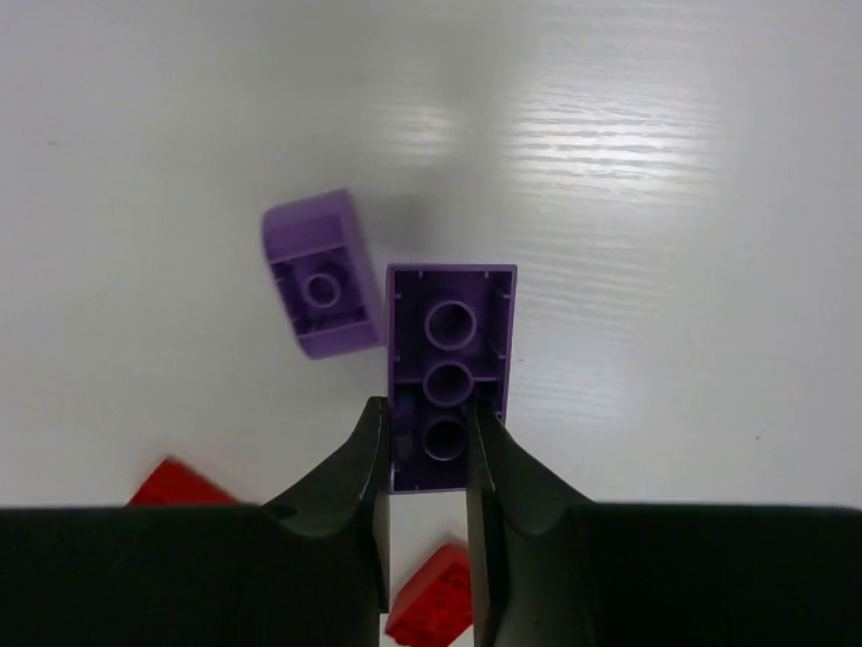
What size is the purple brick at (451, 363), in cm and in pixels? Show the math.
Physical span ≈ 6.0 cm
Endpoints: (451, 266), (451, 488)
Apparent span = 488 - 266 = 222 px
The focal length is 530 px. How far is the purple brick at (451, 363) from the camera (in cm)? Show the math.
Distance = focal length * physical span / apparent span = 530 * 6.0 / 222 = 14.3 cm
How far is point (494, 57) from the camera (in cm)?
18.1
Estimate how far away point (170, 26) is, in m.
0.183
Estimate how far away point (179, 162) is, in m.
0.200
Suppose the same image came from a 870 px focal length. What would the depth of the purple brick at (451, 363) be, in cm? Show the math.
Distance = focal length * physical span / apparent span = 870 * 6.0 / 222 = 23.5 cm
